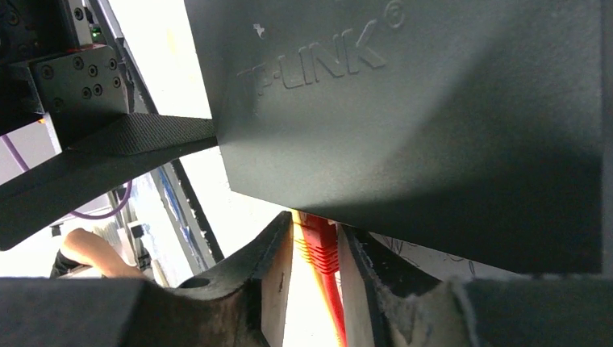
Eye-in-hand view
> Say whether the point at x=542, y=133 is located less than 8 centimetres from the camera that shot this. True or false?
true
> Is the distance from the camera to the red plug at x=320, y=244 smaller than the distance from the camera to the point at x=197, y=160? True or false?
true
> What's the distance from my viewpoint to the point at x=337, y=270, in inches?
5.9 inches
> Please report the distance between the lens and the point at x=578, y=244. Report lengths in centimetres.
5.6 centimetres
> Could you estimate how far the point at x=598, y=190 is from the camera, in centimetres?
5.2 centimetres
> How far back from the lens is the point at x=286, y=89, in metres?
0.114 metres
